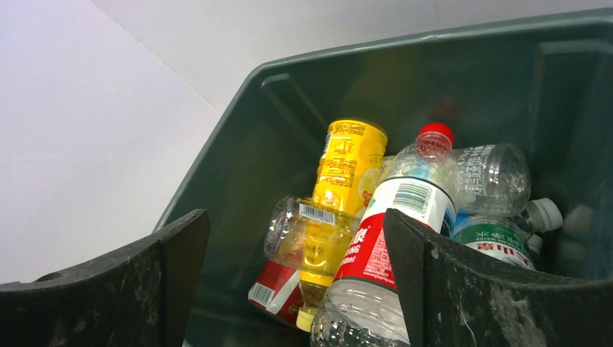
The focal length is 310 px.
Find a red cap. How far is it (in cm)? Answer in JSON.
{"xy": [437, 126], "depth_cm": 29.3}
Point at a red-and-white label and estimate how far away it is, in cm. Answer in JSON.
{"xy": [407, 194], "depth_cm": 21.3}
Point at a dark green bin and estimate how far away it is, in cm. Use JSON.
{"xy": [509, 79], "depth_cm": 23.0}
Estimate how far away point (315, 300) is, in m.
0.311
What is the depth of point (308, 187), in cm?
41.6
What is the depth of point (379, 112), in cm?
32.3
